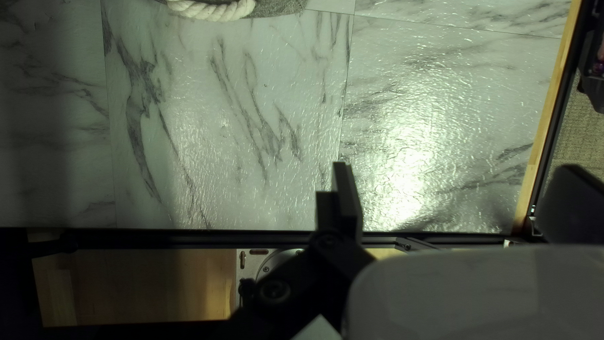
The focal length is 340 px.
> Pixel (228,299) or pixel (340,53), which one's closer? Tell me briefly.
Of pixel (340,53) and pixel (228,299), the camera is closer to pixel (340,53).
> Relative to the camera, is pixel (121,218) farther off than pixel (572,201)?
yes
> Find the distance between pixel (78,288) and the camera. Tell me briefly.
The camera sees pixel (78,288) at a depth of 19.7 inches.
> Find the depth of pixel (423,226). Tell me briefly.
From the lens, pixel (423,226) is about 21.6 inches away.
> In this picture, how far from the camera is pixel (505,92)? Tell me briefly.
From the lens, pixel (505,92) is about 19.8 inches away.
